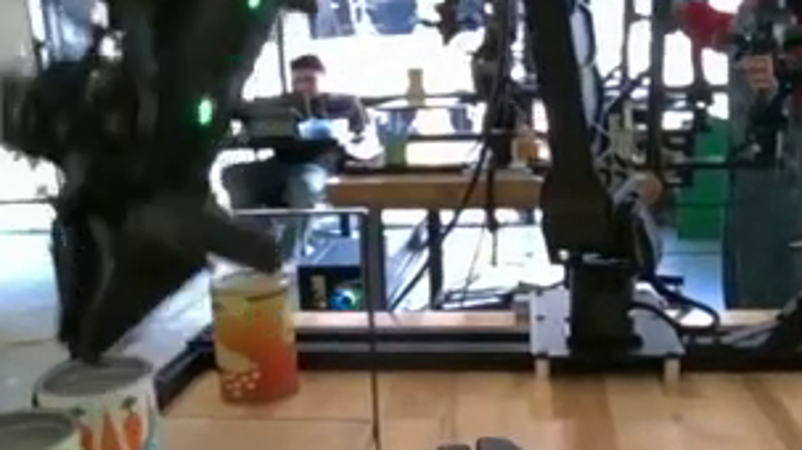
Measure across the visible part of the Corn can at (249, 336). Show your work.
Actual span ≈ 6.6 cm
Opposite edges: (213, 341), (294, 332)
Apparent span = sqrt((294 - 213)^2 + (341 - 332)^2) = 81 px
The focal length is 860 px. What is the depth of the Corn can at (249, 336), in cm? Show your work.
Distance = focal length * actual span / apparent span = 860 * 6.6 / 81 = 70.1 cm
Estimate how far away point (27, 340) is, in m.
3.45
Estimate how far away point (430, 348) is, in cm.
76.5
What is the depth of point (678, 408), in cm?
64.7
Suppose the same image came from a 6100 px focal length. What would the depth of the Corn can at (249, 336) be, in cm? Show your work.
Distance = focal length * actual span / apparent span = 6100 * 6.6 / 81 = 497.0 cm
